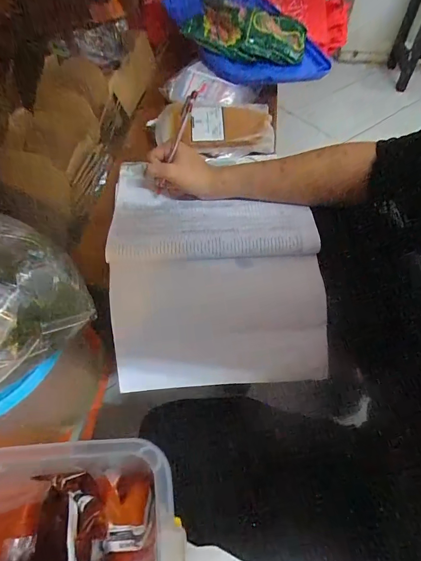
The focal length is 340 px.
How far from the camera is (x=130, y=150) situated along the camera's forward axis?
854 millimetres

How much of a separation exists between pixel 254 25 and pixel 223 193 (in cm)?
45.8

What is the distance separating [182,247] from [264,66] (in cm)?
51.3

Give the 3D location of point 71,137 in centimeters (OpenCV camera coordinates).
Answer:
(-23.3, -24.0, 56.8)

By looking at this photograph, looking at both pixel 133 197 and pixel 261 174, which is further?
pixel 133 197

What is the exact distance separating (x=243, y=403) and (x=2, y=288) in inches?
15.06

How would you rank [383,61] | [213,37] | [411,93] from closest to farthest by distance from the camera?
[213,37] → [411,93] → [383,61]

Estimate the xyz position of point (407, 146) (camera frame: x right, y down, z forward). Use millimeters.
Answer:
(232, -158, 399)

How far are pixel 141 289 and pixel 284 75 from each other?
0.595 meters

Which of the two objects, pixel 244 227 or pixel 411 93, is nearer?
pixel 244 227

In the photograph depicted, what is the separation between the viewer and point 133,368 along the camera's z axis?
0.482 meters

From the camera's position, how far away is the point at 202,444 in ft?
1.694

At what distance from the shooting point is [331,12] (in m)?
0.925

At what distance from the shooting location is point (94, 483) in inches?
16.85

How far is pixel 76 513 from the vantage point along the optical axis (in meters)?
0.414

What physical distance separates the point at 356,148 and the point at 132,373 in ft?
1.428

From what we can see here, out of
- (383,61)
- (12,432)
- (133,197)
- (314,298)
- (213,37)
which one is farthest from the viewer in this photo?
(383,61)

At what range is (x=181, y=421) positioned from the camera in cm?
53.2

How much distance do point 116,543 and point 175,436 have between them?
0.147 m

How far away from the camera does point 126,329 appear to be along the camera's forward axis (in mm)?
484

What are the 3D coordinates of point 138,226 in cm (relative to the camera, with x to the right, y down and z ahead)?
(-10.0, -7.6, 47.3)

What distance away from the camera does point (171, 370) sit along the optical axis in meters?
0.481

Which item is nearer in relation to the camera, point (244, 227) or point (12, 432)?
point (244, 227)
